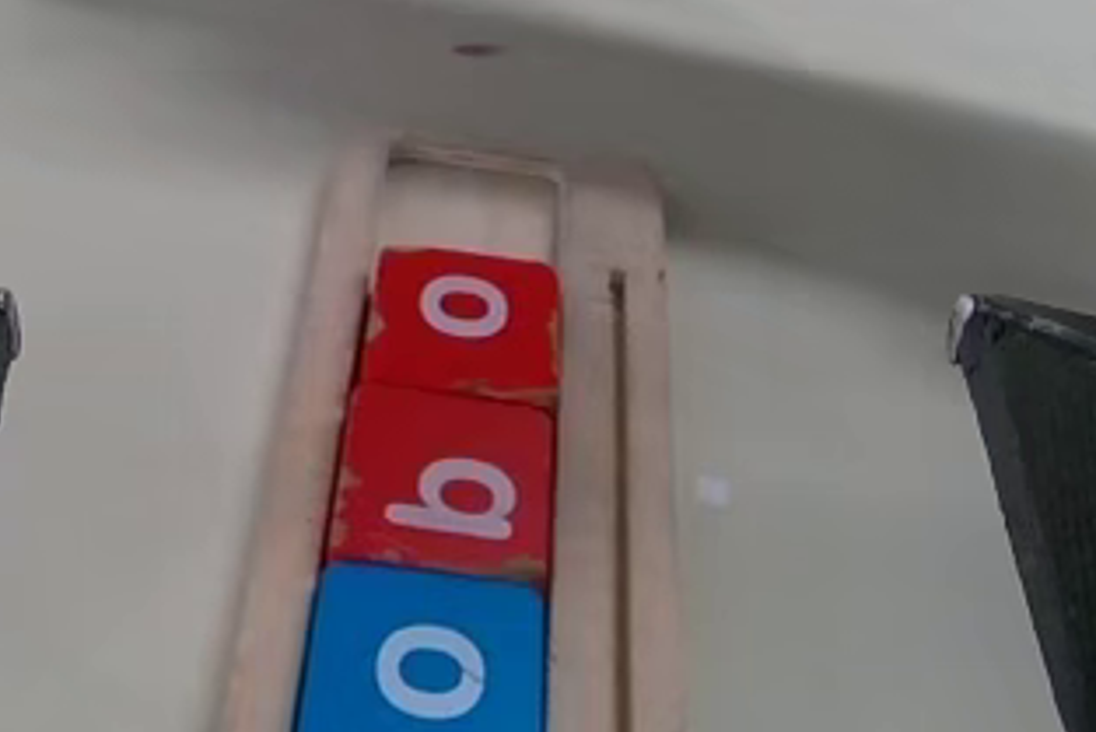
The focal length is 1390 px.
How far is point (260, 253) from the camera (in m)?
0.246
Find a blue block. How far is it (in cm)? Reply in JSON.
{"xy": [425, 660], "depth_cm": 18.1}
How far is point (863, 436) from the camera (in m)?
0.225
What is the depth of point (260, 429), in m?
0.219
